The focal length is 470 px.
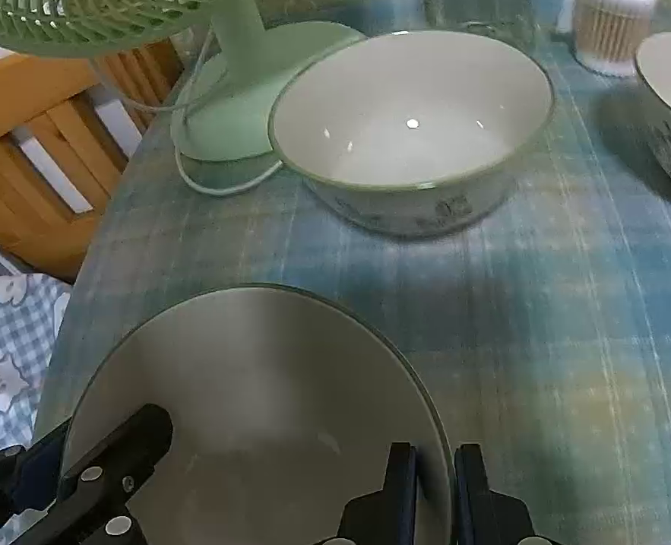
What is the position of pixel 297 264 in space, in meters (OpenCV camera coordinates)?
(-0.020, -0.005, 0.244)

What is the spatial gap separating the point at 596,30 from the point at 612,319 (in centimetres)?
22.1

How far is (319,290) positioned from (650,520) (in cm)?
18.2

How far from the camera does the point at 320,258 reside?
242 millimetres

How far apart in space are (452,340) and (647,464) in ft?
0.327

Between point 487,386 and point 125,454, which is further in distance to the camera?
point 487,386

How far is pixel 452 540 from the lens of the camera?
89mm

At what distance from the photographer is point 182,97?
0.354 metres

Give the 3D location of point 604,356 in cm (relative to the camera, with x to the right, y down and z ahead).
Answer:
(11.4, 3.4, 17.3)

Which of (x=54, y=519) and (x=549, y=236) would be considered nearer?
(x=54, y=519)

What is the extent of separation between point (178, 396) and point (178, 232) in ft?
0.514

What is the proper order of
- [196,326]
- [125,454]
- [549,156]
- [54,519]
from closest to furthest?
[54,519] → [125,454] → [196,326] → [549,156]

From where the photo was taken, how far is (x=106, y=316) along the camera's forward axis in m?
0.264

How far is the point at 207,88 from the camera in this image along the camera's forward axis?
343 millimetres

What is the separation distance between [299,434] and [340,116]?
0.509 feet

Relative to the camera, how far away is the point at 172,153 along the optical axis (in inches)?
13.42

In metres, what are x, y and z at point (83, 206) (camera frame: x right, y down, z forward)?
(-0.395, -0.113, 0.651)

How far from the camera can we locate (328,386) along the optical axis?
138 mm

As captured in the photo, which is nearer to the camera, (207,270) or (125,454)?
(125,454)

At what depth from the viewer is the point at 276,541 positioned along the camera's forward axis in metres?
0.146

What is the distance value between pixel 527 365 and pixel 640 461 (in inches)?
2.50

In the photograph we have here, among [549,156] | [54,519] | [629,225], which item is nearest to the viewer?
[54,519]

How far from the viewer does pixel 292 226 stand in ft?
0.856
